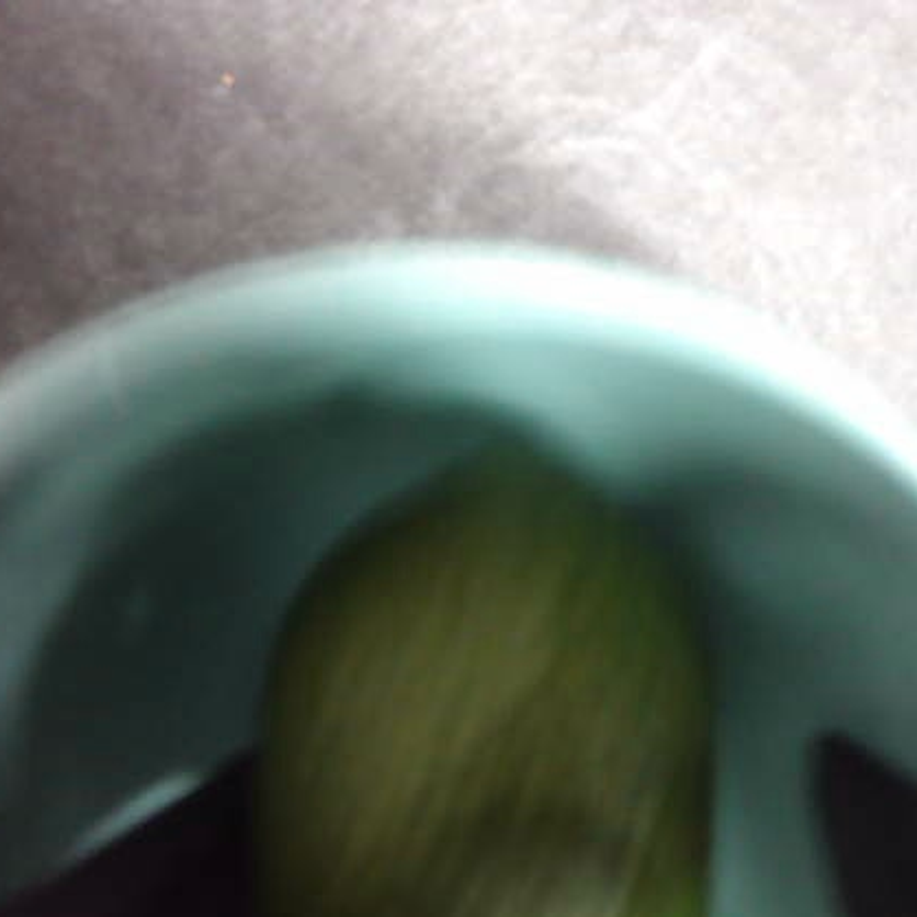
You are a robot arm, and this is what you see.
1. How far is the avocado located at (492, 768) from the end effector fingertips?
~3.5 cm
